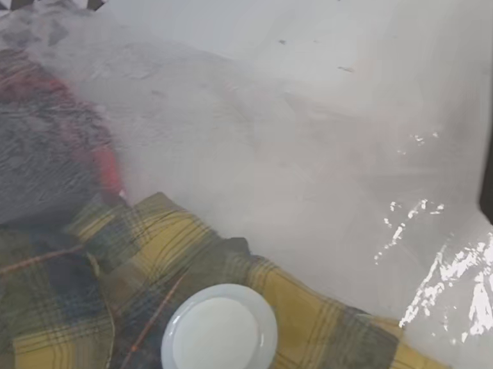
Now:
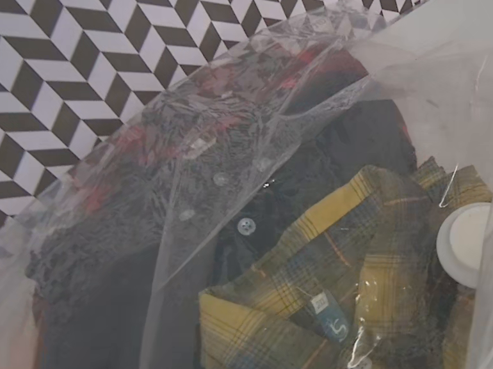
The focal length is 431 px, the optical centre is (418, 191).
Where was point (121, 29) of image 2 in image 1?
out of view
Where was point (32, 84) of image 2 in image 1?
out of view
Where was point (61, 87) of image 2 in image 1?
out of view
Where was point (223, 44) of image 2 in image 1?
out of view
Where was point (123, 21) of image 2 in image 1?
out of view
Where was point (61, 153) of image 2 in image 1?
out of view
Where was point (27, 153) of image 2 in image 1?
out of view
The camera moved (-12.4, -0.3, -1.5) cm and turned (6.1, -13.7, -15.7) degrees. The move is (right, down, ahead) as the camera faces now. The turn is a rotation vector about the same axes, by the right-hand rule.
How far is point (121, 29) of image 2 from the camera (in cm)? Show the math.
Same point in image 1: out of view, so can't triangulate
Depth by eye ~ 40.8 cm
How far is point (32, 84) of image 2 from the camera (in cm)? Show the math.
Same point in image 1: out of view, so can't triangulate
Depth by eye ~ 38.5 cm
